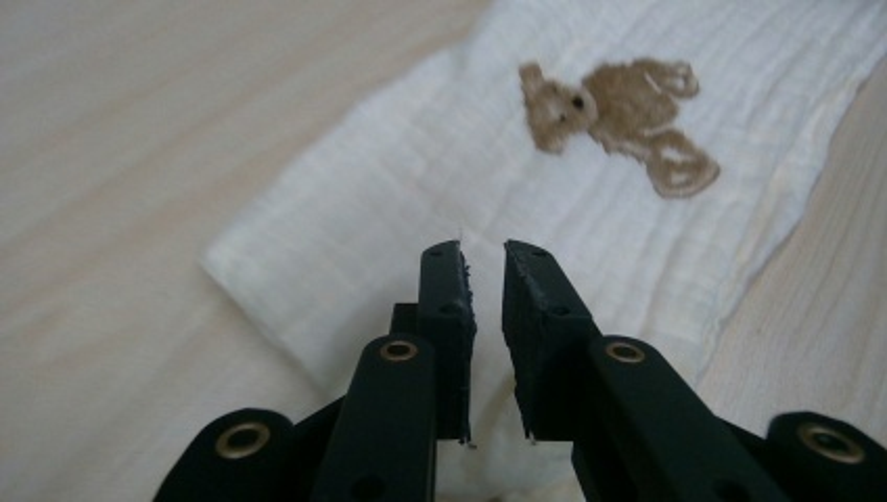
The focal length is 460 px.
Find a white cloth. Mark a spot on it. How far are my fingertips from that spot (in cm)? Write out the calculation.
Where the fingertips would meet: at (482, 281), depth: about 11.4 cm
White cloth: at (425, 172), depth: about 16.0 cm
Forward = object depth - fingertip depth = 16.0 - 11.4 = 4.6 cm
Right of the fingertips: about -1.6 cm
Down from the fingertips: about -3.5 cm
Total distance = sqrt(forward^2 + right^2 + down^2) = sqrt(4.6^2 + (-1.6)^2 + (-3.5)^2) = 6.0 cm
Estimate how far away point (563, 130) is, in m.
0.17
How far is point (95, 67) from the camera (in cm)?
17.9
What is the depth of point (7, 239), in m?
0.14
